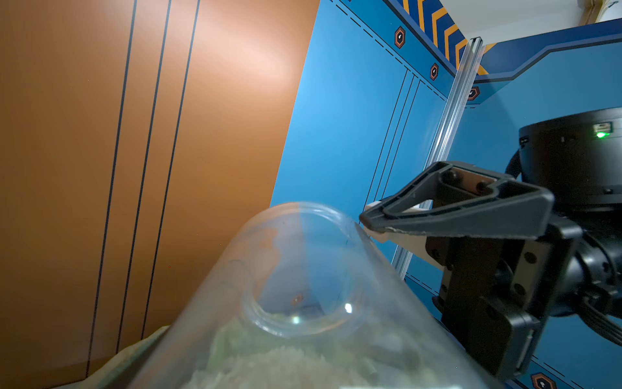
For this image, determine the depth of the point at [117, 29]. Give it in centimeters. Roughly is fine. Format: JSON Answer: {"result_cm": 30}
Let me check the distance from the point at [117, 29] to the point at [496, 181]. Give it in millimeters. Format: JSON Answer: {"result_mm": 448}
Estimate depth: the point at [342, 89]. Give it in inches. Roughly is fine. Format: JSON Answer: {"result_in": 20}
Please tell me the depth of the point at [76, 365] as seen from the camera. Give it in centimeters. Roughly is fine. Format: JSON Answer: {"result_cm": 38}
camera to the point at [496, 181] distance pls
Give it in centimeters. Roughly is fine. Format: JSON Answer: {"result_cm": 12}
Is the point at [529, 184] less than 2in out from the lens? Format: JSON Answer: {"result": false}
